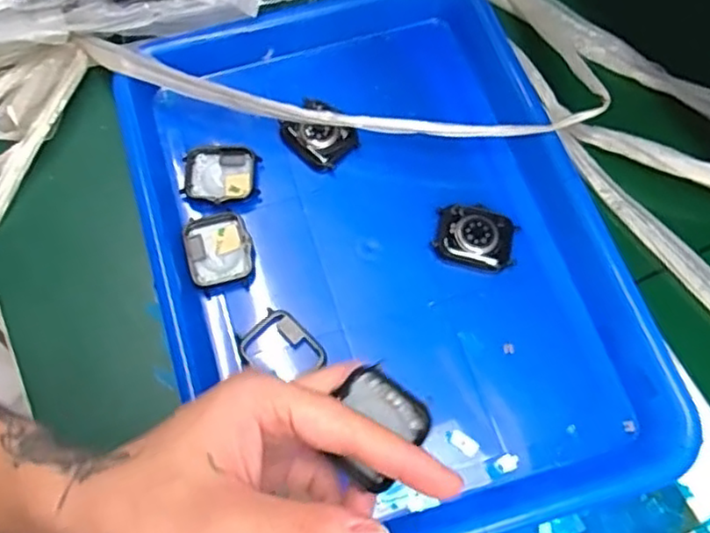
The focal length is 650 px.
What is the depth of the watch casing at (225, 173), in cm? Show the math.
Edges: (182, 176), (257, 176)
Real size ≈ 4.7 cm
Size in pixels = 257 − 182 = 75 px
Depth = focal length × real size / size in pixels = 650 × 4.7 / 75 = 40.7 cm
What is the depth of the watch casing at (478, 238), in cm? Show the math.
Edges: (433, 238), (514, 238)
Real size ≈ 4.8 cm
Size in pixels = 514 − 433 = 81 px
Depth = focal length × real size / size in pixels = 650 × 4.8 / 81 = 38.5 cm
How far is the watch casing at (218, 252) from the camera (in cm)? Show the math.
Edges: (209, 215), (226, 285)
Real size ≈ 4.3 cm
Size in pixels = √((226 − 209)² + (285 − 215)²) = 72 px
Depth = focal length × real size / size in pixels = 650 × 4.3 / 72 = 38.8 cm
